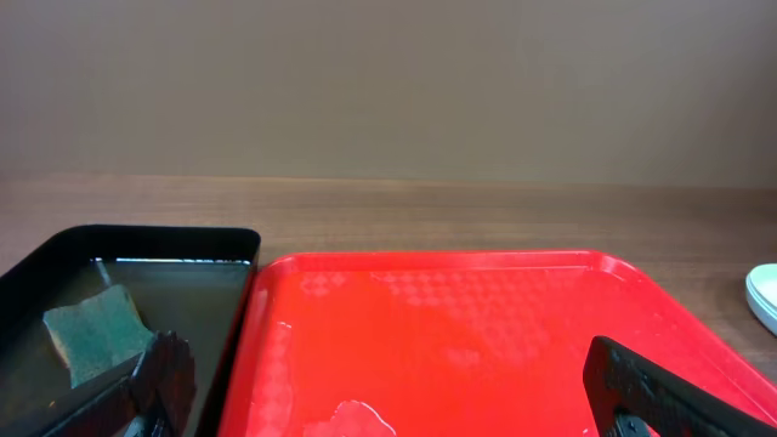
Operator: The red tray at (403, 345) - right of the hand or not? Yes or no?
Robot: Yes
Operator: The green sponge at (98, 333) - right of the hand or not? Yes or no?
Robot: No
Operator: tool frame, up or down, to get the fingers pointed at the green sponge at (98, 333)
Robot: The gripper should go down.
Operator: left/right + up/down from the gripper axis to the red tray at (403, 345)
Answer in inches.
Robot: Move the gripper 0.4 in right and 6.5 in down.
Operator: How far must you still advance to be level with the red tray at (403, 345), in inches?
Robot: Roughly 6.9 in.
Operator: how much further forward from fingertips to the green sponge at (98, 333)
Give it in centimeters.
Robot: About 14.6 cm along the axis.
